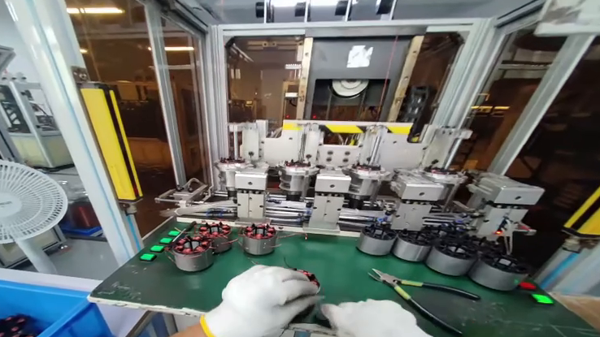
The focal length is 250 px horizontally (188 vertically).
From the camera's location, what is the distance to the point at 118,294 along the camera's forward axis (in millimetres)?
304

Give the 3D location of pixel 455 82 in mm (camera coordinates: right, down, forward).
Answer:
(521, -372, 1095)

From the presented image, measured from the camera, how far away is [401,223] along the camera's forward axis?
1.688 ft

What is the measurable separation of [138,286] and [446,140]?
76.9 cm

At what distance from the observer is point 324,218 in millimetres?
521

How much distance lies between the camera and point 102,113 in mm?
403

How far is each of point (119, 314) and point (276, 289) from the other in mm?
528

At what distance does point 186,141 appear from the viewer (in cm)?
325.7

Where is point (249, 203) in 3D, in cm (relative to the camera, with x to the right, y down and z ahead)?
(-10.4, 9.3, 50.9)

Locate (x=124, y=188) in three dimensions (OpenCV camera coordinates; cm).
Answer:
(-34.1, 4.6, 45.3)

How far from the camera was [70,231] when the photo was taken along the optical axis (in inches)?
67.53

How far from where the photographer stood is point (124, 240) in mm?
491

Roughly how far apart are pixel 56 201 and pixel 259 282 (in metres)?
0.734

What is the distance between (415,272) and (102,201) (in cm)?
64.8

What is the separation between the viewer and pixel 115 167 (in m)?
0.440

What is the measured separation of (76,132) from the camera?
1.336ft
